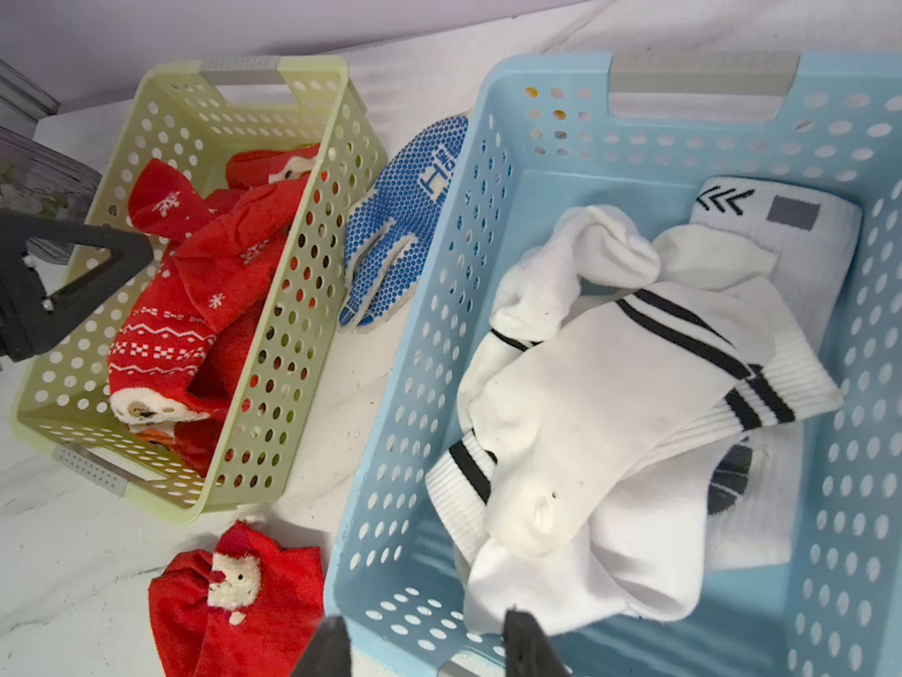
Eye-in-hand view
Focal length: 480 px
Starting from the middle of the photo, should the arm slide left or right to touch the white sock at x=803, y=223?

right

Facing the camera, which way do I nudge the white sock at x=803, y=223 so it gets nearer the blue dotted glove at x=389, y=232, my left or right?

right

